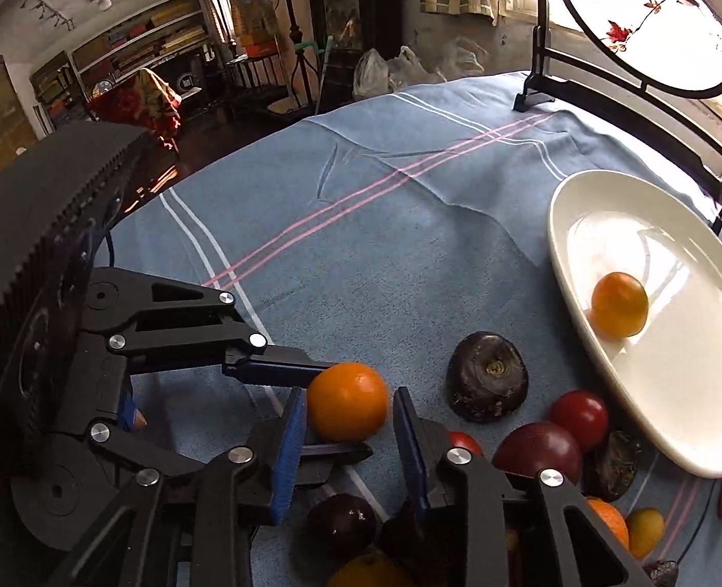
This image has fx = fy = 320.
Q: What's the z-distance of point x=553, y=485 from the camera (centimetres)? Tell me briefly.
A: Point x=553, y=485 appears at a camera distance of 5.8 centimetres.
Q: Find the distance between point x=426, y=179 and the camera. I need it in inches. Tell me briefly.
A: From where the picture was taken, point x=426, y=179 is about 10.0 inches away.
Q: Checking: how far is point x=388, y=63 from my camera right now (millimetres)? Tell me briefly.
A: Seen from the camera, point x=388, y=63 lies at a depth of 1016 millimetres.
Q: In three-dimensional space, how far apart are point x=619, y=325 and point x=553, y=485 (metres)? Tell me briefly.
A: From point x=619, y=325 to point x=553, y=485 it is 0.118 metres.
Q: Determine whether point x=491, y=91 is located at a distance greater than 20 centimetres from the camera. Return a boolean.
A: true
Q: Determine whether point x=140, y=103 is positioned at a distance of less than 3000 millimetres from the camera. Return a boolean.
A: true
